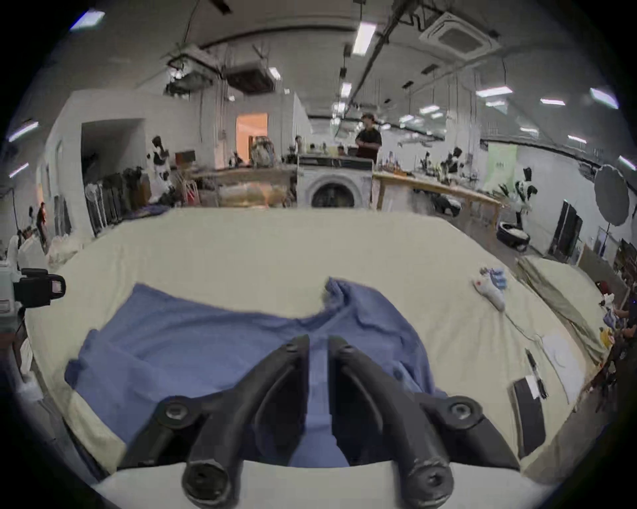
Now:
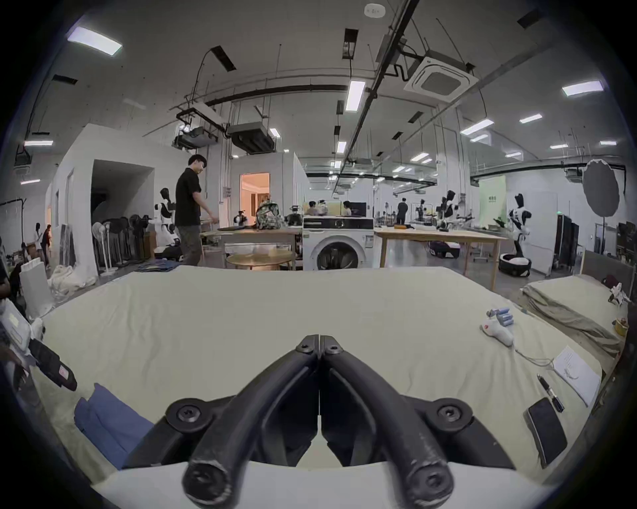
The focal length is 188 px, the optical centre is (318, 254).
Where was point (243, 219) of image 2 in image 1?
[238, 160]
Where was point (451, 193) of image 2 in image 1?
[458, 150]
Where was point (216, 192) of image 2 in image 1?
[211, 135]
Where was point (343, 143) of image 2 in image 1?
[349, 86]
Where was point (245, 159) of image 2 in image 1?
[241, 100]
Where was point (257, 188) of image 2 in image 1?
[255, 130]
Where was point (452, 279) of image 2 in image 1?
[448, 231]
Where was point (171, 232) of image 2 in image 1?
[165, 179]
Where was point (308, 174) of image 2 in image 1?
[309, 116]
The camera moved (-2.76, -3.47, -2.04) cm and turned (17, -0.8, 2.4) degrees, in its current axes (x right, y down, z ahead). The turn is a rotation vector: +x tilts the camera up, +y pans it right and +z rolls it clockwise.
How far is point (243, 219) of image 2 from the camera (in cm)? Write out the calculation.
Match in image 1: (238, 160)
Lens distortion: too large to triangulate
Depth by eye ≈ 364.2 cm
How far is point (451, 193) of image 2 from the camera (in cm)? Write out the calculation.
Match in image 1: (458, 150)
Lens distortion: too large to triangulate
Depth by eye ≈ 348.0 cm
